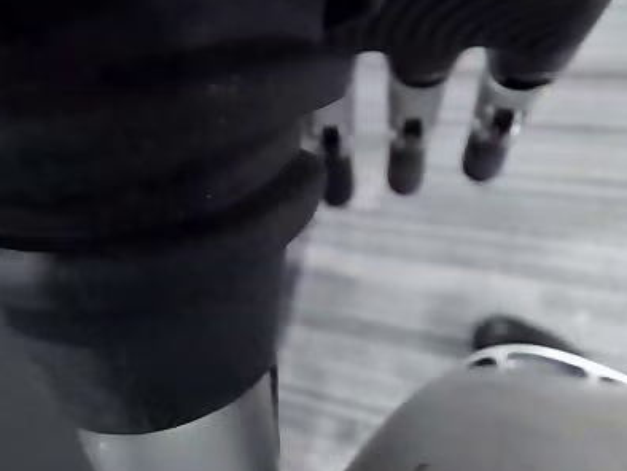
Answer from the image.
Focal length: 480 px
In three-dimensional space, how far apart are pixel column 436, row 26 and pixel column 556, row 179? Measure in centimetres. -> About 48.8 centimetres.
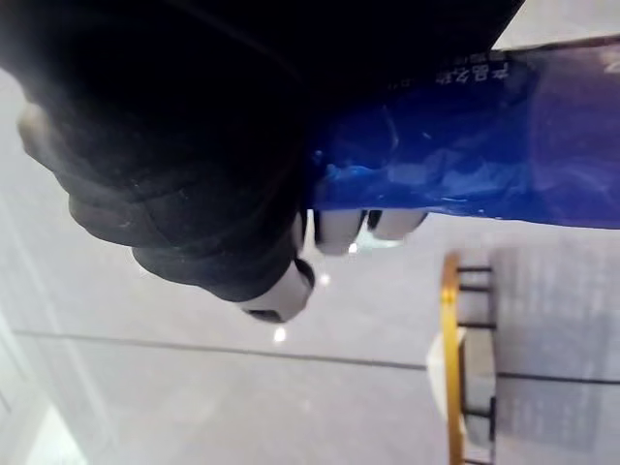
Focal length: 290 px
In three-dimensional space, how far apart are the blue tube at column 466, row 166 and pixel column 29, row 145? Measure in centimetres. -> About 10.4 centimetres.
